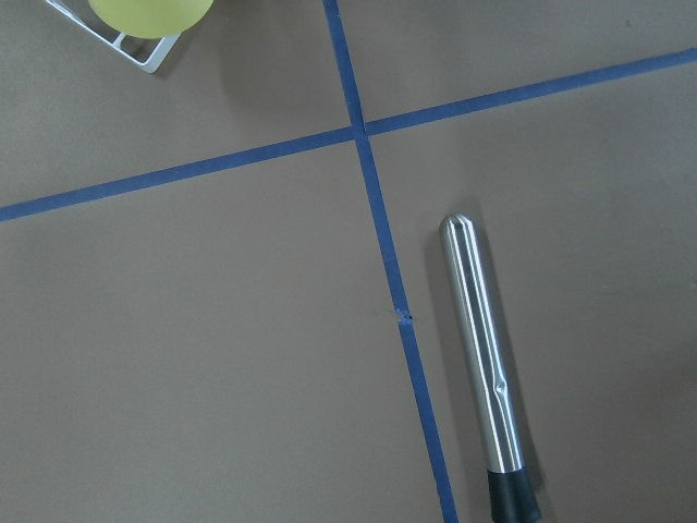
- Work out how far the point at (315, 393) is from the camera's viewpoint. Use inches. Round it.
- 14 inches
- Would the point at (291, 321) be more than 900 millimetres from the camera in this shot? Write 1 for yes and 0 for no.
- 0
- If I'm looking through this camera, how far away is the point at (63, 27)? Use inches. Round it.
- 14 inches
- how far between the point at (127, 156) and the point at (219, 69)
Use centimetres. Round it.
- 9 centimetres
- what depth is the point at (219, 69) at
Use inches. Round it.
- 14 inches
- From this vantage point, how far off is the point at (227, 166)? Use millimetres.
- 364 millimetres
